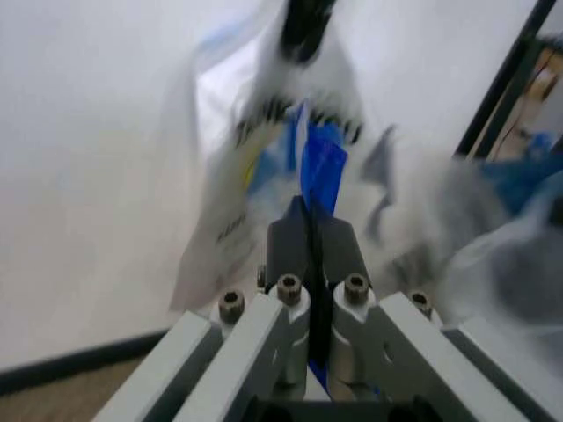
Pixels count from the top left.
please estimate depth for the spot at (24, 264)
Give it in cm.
About 40.4 centimetres.
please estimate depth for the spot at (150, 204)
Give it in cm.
About 43.7 centimetres.
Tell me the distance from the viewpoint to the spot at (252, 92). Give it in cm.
About 34.0 centimetres.
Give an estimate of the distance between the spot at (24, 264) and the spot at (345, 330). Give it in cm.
About 50.0 centimetres.
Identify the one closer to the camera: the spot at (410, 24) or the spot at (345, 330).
The spot at (345, 330).
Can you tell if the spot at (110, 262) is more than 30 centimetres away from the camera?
Yes.
